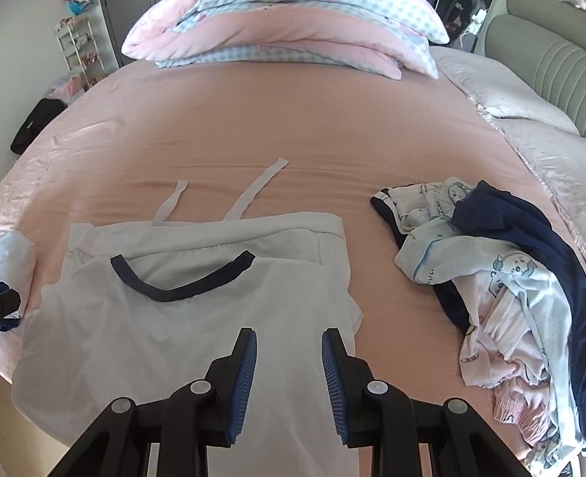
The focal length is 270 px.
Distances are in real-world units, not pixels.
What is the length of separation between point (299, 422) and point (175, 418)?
13.3 centimetres

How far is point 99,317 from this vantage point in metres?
0.197

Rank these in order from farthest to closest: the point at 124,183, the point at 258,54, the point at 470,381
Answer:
the point at 258,54
the point at 124,183
the point at 470,381

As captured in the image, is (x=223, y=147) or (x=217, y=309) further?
(x=223, y=147)

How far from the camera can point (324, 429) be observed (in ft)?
0.506

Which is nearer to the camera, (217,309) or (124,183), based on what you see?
(217,309)

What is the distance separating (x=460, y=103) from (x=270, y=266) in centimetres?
67.2

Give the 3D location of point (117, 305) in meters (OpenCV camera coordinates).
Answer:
(-0.163, 0.058, 0.206)

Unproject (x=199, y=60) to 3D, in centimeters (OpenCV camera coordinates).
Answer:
(-31.1, -61.6, 73.9)

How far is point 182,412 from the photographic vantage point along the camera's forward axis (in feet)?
0.192

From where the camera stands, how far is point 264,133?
1.363ft

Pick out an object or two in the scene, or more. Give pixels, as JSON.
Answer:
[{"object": "grey padded headboard", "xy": [576, 93]}]

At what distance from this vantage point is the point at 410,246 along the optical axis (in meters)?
0.244

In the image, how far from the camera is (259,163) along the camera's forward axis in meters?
0.364

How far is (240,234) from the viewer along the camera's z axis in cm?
26.3

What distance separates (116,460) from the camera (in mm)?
37

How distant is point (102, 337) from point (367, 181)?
34.5 cm

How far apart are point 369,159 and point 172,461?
388 mm
